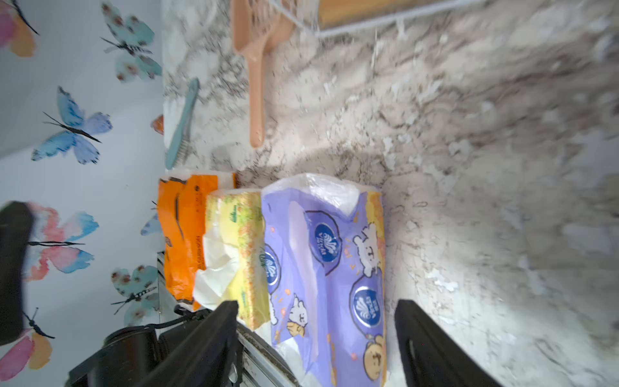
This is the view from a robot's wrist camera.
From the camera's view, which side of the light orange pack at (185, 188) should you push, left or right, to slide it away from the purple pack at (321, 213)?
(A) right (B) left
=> A
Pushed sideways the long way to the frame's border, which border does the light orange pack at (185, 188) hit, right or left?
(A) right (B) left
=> A
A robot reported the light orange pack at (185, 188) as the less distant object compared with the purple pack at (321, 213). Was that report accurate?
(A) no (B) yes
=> A
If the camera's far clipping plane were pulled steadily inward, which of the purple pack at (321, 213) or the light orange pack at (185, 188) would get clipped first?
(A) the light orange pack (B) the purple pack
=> A
